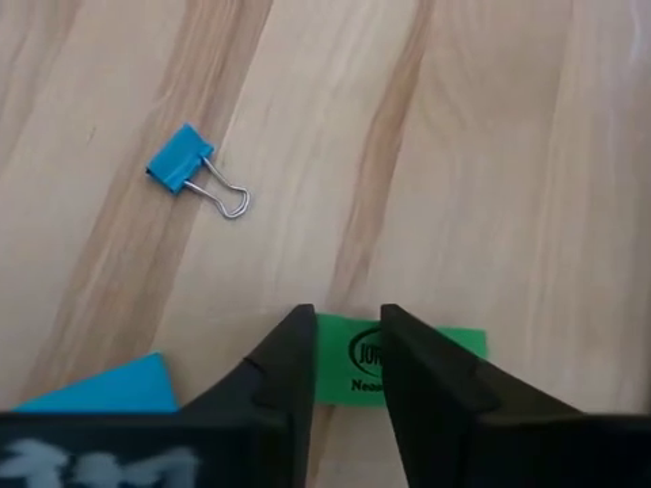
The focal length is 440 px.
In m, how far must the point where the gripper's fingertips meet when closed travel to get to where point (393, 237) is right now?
0.024

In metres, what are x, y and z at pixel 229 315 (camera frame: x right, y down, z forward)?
(-0.020, 0.015, 0.092)

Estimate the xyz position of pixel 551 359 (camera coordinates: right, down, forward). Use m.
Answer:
(0.054, 0.028, 0.108)

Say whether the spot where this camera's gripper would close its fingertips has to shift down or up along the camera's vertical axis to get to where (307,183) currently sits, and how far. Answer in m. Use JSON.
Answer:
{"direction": "up", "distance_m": 0.033}

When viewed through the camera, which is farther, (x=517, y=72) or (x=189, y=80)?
(x=517, y=72)

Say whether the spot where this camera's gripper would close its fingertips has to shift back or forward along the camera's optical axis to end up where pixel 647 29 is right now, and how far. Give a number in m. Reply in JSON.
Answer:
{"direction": "forward", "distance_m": 0.019}

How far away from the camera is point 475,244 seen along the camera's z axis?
10.7 cm

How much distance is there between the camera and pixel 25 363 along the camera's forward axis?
8.1 cm

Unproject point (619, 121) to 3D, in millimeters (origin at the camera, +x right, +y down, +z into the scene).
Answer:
(79, -33, 122)

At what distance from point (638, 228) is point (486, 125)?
0.162ft

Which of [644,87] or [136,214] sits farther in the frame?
[644,87]

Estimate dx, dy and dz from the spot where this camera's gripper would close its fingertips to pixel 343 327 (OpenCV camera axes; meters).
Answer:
(-0.001, -0.001, -0.013)

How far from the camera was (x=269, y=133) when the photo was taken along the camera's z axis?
0.099m

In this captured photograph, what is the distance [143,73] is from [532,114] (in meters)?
0.096

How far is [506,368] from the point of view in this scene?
105mm

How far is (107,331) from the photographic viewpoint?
0.086 metres

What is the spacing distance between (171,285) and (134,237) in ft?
0.041

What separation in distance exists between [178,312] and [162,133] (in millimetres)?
39

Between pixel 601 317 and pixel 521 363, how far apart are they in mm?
26

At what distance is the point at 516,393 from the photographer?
6.4 centimetres

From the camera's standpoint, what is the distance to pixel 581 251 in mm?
114

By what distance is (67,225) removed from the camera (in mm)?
86

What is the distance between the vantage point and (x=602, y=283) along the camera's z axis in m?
0.114

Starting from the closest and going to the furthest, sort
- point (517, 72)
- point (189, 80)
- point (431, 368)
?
point (431, 368) < point (189, 80) < point (517, 72)

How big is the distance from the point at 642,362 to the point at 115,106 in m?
0.139

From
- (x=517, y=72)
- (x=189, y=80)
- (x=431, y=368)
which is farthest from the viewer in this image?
(x=517, y=72)
